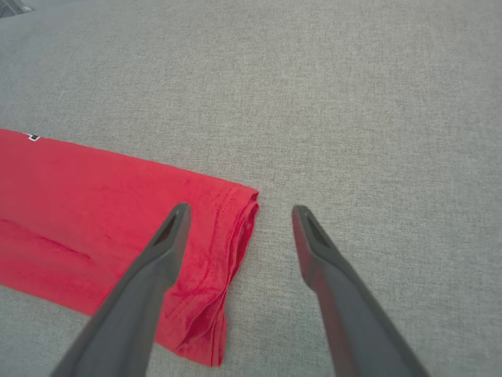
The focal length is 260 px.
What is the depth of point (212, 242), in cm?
17.7
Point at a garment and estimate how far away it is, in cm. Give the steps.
Pixel: (66, 203)
Edges: (48, 299), (87, 147)
Span in the image = √((87 - 48)² + (299 - 147)²) = 157 px
Physical span ≈ 13.5 cm
Distance from the camera = focal length · physical span / span in the image = 260 · 13.5 / 157 = 22.4 cm
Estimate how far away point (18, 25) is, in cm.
39.5
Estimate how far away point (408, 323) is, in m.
0.155
